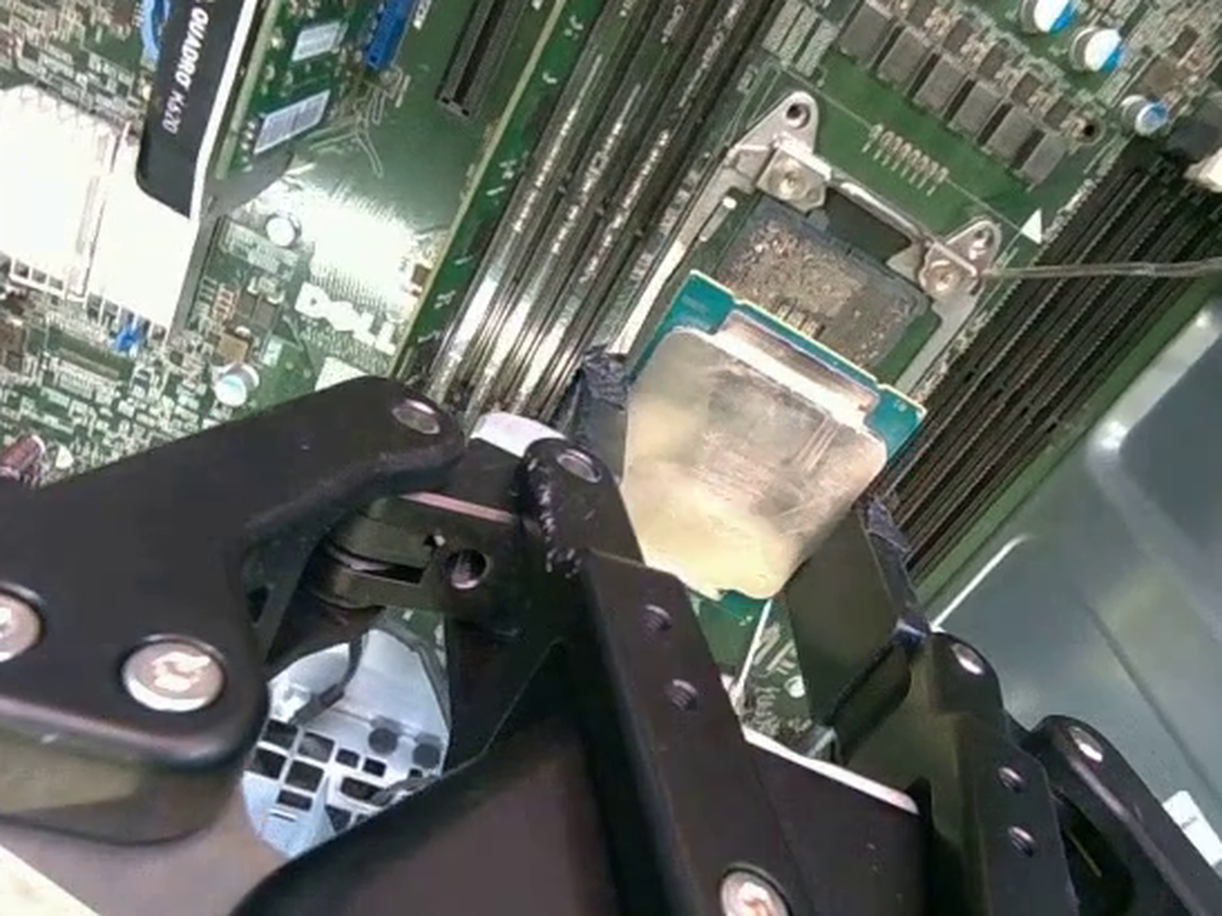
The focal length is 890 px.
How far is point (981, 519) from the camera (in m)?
0.26
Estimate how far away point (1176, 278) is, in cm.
22.3
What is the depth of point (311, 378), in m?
0.23
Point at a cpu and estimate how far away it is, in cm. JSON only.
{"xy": [751, 459], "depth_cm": 14.2}
